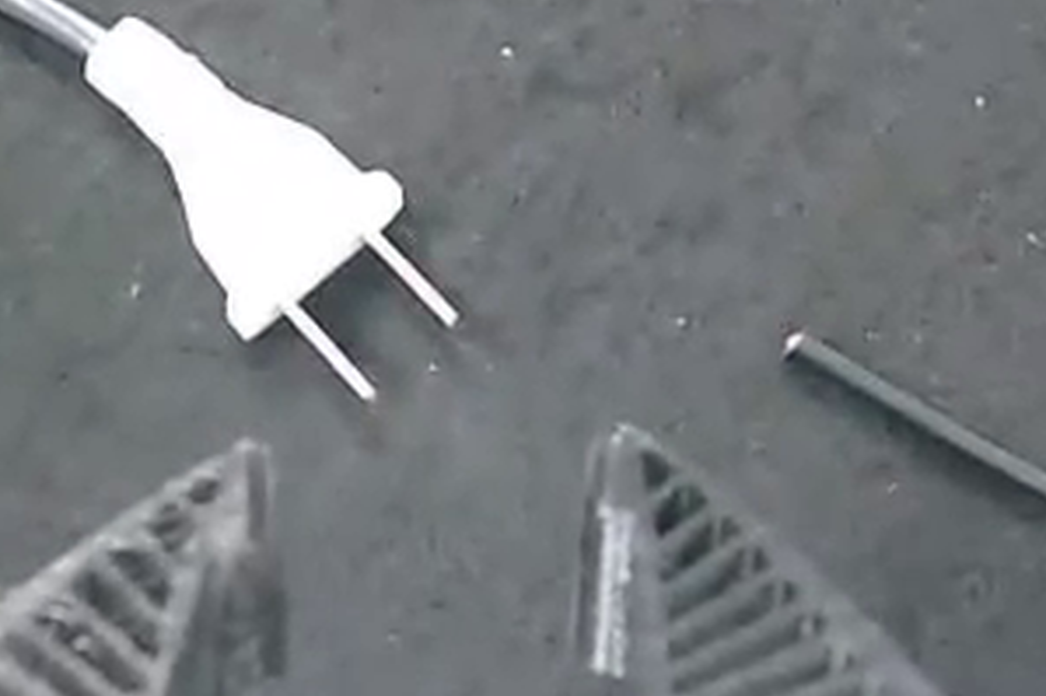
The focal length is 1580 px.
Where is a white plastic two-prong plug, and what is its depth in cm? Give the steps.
Pixel: (278, 201)
Edge pixels: (217, 277), (310, 128)
Size in the image = √((310 − 217)² + (277 − 128)²) = 176 px
Real size ≈ 2.0 cm
Distance = focal length × real size / size in the image = 1580 × 2.0 / 176 = 18.0 cm
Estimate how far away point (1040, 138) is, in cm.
19.5
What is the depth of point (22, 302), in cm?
18.8
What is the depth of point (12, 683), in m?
0.099
